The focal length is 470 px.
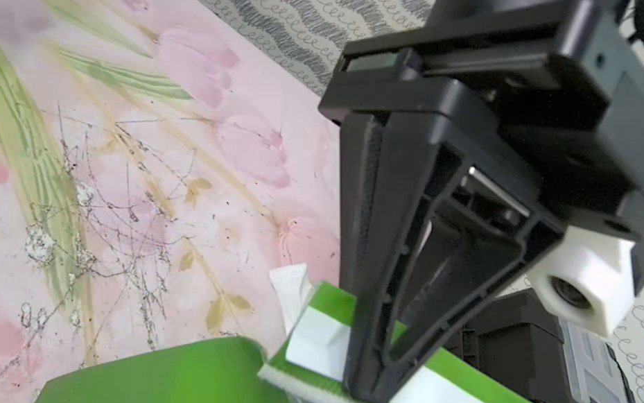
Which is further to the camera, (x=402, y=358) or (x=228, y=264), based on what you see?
(x=228, y=264)

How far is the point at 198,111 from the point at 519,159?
426 millimetres

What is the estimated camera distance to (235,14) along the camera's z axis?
0.641m

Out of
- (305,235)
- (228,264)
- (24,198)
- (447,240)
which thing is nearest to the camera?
(447,240)

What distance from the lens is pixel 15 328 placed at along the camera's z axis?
0.314 m

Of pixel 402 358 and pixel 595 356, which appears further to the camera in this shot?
pixel 595 356

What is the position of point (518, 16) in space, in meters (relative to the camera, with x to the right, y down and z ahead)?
(0.046, -0.040, 0.106)

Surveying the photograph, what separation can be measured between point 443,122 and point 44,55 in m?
0.411

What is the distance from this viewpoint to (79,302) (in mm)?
346

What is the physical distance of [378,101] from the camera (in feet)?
0.442

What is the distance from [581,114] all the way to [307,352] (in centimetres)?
9.0

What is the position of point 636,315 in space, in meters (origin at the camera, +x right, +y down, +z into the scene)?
(0.404, 0.136, 0.578)

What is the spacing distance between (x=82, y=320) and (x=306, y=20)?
0.452 meters

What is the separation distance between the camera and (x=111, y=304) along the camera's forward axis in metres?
0.360

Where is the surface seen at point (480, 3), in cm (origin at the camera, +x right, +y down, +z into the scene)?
(4.5, -5.2, 13.0)

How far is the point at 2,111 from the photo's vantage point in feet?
1.204

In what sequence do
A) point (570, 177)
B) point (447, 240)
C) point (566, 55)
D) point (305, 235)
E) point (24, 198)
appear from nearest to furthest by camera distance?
point (566, 55), point (570, 177), point (447, 240), point (24, 198), point (305, 235)

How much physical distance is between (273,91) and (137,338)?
0.339 meters

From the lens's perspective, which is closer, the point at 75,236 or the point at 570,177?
the point at 570,177

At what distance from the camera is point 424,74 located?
0.136 metres

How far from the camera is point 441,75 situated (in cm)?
13.0

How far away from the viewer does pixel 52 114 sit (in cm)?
39.3
